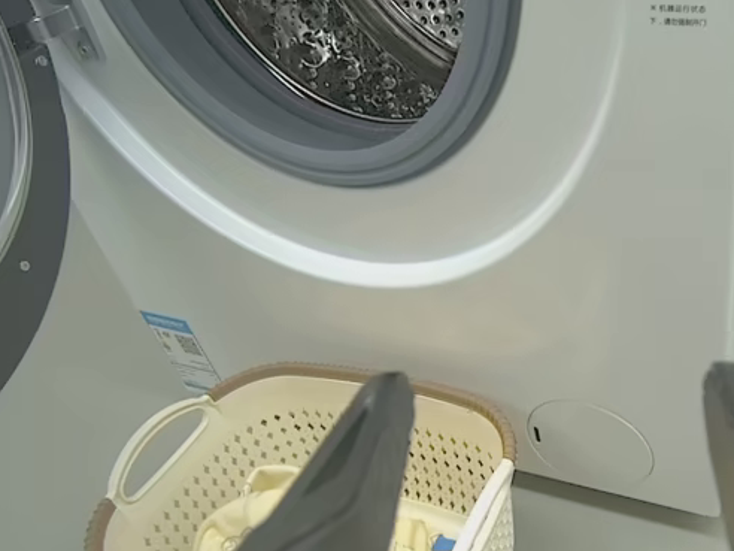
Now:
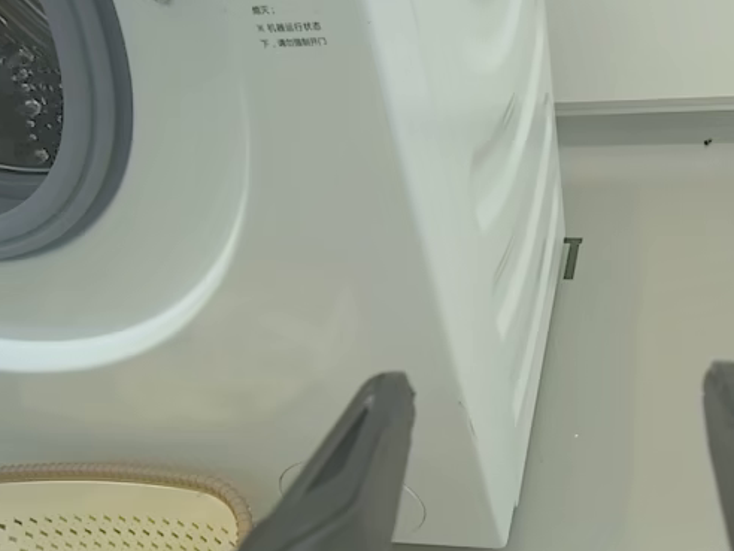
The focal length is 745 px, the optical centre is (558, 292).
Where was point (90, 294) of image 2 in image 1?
[416, 225]
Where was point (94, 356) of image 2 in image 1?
[407, 278]
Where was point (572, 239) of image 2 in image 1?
out of view
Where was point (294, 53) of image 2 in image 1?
[675, 31]
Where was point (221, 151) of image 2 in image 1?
[573, 113]
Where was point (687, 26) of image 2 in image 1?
out of view
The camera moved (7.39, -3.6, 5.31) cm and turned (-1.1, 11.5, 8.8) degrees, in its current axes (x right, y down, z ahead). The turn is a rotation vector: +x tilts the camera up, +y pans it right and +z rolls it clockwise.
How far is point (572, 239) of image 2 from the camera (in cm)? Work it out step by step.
In image 1: out of view, so can't triangulate
Depth: about 91.6 cm
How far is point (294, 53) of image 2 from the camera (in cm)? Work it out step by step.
In image 1: (675, 31)
Lens distortion: small
With the camera's turn undone = (675, 31) rotated by (1.1, -11.5, -8.8) degrees = (483, 13)
Disparity in x = 483 - 294 = 189 px
Pixels from centre = 483 - 558 = -75 px
Depth = (focal length * move right - pixels from centre * move ahead) / disparity = (745 * 7.39 - (-75) * 5.31) / 189 = (5505.55 - (-398.25)) / 189 = 5903.8 / 189 = 31.2 cm
